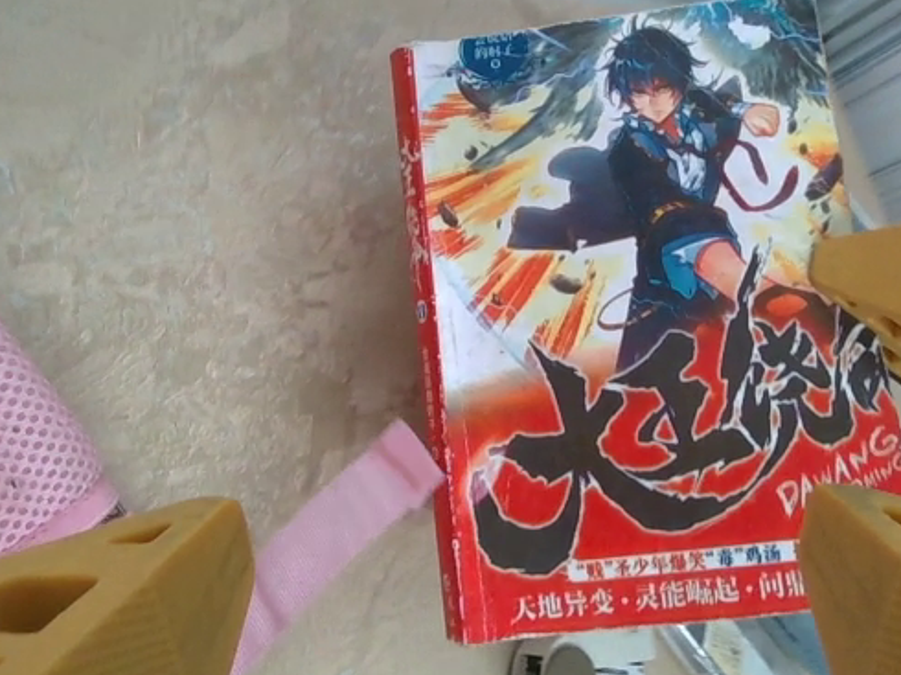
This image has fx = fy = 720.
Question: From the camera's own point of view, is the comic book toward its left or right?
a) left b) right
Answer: b

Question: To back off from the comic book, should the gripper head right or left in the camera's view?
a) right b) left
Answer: b

